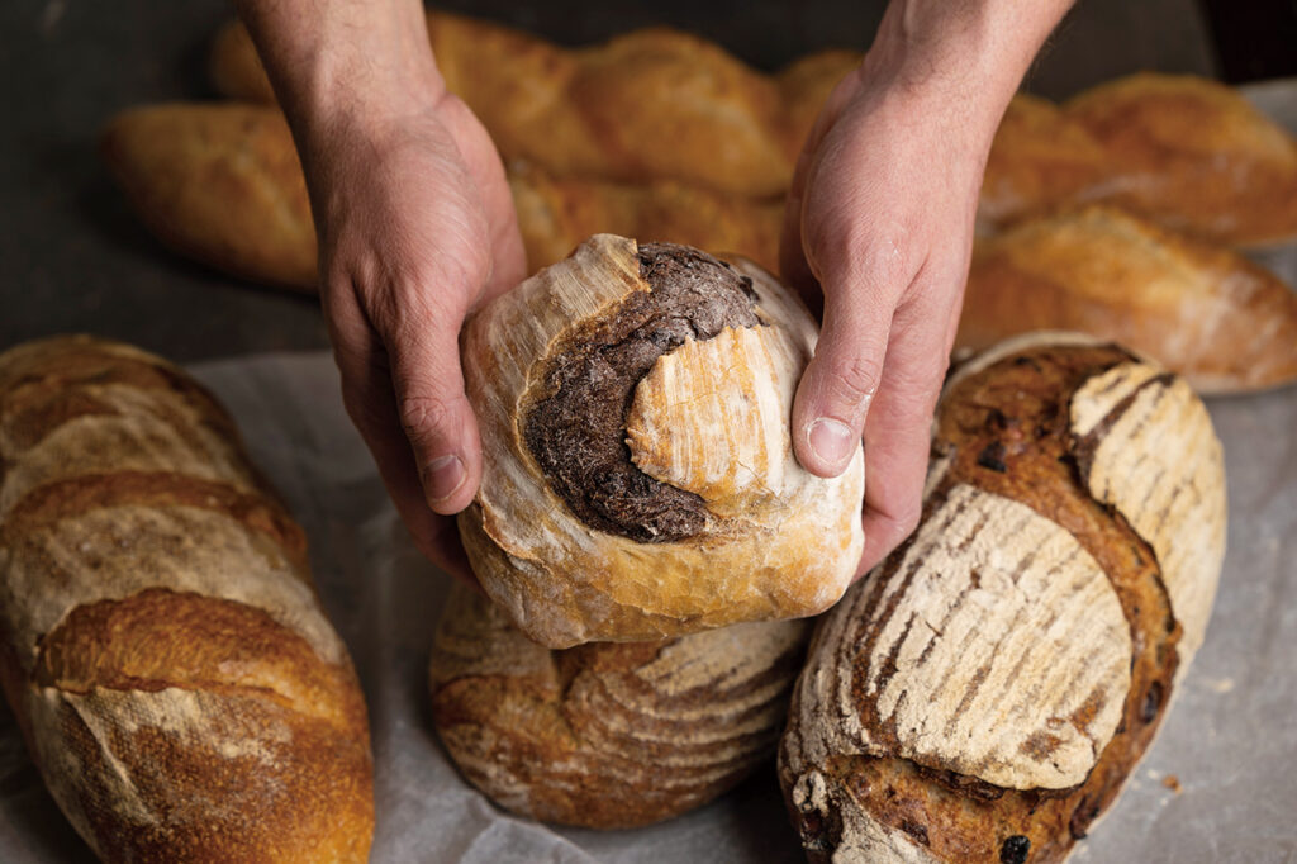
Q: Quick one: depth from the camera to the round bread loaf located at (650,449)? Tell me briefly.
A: Approximately 63.7 centimetres.
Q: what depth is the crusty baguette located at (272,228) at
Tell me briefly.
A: Looks like 102.1 centimetres.
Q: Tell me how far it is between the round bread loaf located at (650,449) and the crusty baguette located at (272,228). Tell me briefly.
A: Around 45.3 centimetres, point to point.
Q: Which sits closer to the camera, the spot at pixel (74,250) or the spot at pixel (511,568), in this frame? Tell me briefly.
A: Looks like the spot at pixel (511,568).
